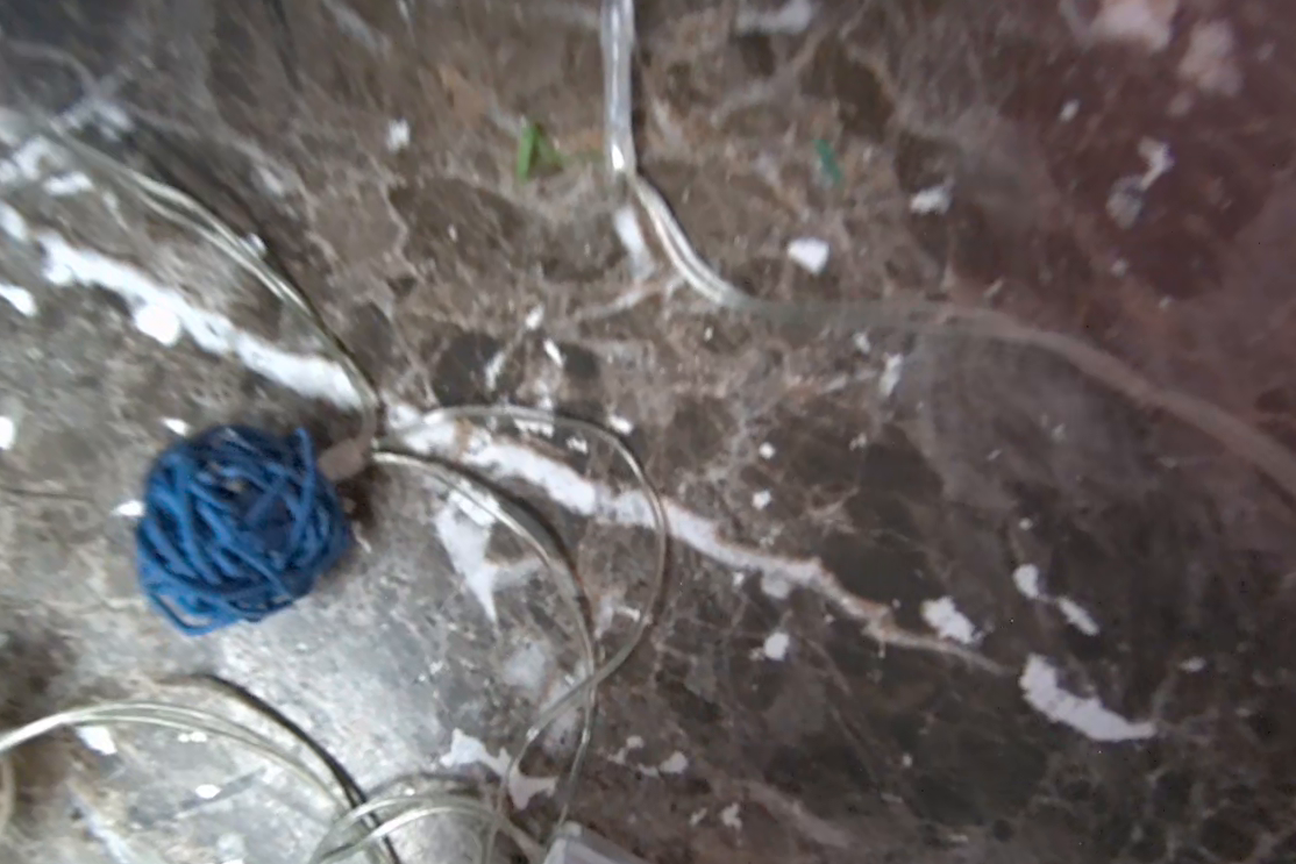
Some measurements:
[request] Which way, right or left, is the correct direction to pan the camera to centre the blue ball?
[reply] Left.
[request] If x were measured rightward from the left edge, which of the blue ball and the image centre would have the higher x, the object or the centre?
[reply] The centre.
